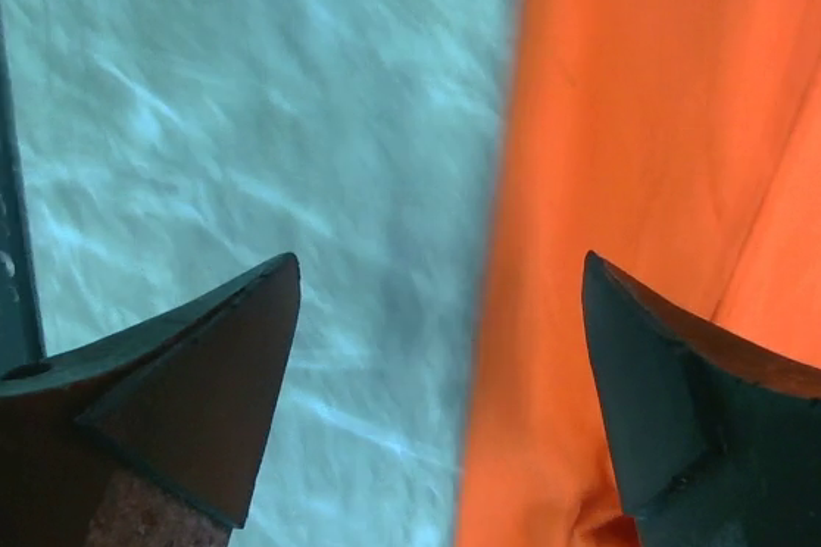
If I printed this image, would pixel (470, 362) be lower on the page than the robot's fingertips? yes
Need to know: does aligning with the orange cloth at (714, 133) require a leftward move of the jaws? no
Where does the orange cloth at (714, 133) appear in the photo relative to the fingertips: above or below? above
